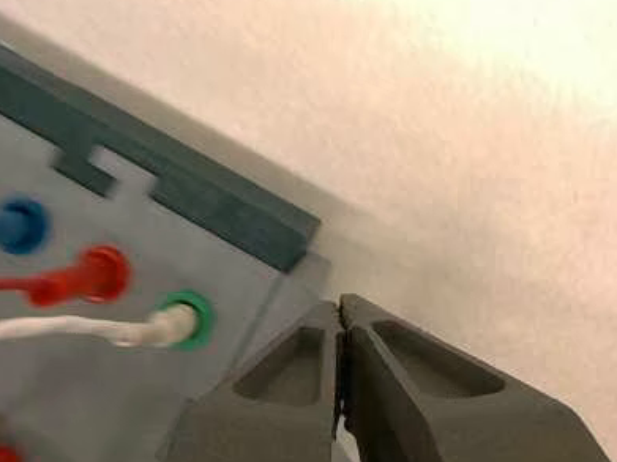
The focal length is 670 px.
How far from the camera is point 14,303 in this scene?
166mm

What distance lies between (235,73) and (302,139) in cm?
3.5

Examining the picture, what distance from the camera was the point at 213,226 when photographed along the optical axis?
16.1 centimetres

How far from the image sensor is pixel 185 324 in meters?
0.158

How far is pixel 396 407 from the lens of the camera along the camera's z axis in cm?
9.4

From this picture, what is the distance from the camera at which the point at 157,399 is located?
165 mm

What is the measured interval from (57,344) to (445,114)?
15.1 centimetres

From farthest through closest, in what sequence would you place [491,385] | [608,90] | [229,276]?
[608,90] > [229,276] > [491,385]

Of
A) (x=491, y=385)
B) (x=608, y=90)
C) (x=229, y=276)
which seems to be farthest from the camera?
(x=608, y=90)

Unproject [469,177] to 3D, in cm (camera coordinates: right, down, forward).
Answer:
(5.7, -1.9, 24.1)

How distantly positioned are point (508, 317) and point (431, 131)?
72 mm

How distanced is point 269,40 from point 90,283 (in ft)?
0.408

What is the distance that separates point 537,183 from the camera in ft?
0.784

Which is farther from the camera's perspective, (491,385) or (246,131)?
(246,131)

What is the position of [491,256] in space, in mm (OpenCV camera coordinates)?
(65, 9, 241)

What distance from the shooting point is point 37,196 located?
163 millimetres

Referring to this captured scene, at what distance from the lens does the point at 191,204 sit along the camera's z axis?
0.530 ft

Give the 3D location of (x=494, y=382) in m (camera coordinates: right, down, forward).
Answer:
(0.026, 0.021, 0.094)

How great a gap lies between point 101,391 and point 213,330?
0.105 ft

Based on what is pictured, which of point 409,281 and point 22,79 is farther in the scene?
point 409,281

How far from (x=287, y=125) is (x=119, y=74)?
6.7 centimetres

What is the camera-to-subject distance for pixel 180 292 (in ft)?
0.533
